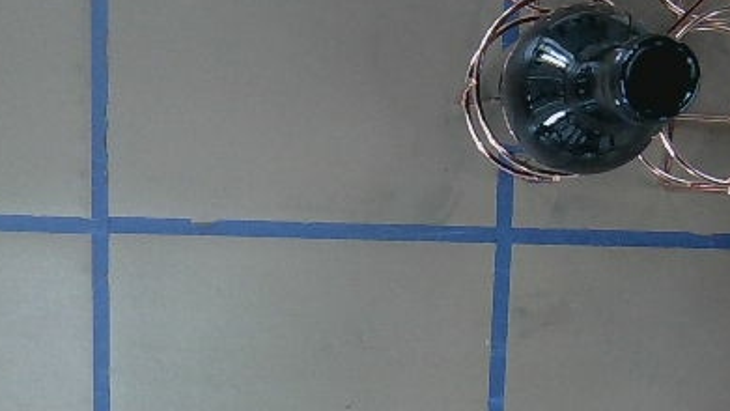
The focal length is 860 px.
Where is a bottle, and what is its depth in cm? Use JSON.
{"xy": [617, 77], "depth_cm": 27.2}
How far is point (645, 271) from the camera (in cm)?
53.3
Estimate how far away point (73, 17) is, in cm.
50.5
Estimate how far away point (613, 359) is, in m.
0.539
